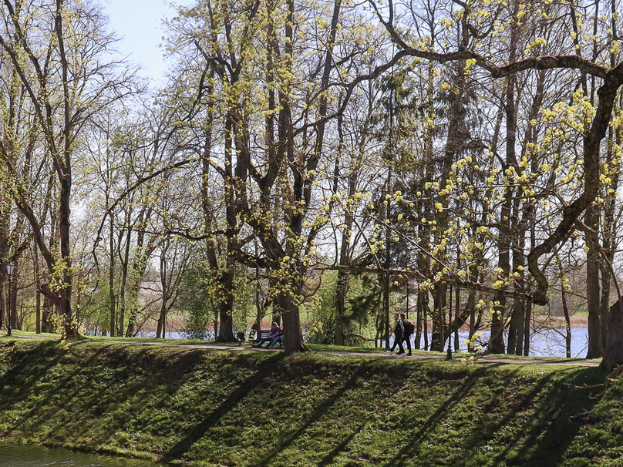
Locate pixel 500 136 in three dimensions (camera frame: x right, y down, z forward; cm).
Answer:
(678, -345, 3780)

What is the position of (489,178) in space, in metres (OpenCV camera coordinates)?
(2.05, -0.62, 12.03)

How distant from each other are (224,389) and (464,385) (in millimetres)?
6929

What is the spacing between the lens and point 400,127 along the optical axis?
106ft

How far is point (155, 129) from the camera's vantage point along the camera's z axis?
3724 cm

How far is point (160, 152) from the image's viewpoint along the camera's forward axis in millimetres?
35295

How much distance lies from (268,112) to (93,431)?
10285 millimetres

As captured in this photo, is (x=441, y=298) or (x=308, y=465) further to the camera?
(x=441, y=298)

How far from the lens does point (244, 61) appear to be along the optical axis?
28.5m

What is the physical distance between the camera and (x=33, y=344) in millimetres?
33739

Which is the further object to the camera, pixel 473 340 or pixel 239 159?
pixel 239 159

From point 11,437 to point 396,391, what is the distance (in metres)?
11.5

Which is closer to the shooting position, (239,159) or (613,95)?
(613,95)

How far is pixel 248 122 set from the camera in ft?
96.3

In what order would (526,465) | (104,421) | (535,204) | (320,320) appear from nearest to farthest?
(535,204), (526,465), (104,421), (320,320)

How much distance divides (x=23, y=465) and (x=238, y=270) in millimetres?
11270

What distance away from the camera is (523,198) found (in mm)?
9527

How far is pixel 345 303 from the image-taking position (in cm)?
3784

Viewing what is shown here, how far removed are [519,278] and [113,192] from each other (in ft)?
123

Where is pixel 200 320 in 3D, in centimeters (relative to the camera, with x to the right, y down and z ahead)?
(-492, 384, 4286)

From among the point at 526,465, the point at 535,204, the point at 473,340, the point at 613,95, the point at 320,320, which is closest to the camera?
the point at 613,95

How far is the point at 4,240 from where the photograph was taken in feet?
116

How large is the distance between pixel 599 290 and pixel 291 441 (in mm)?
11195
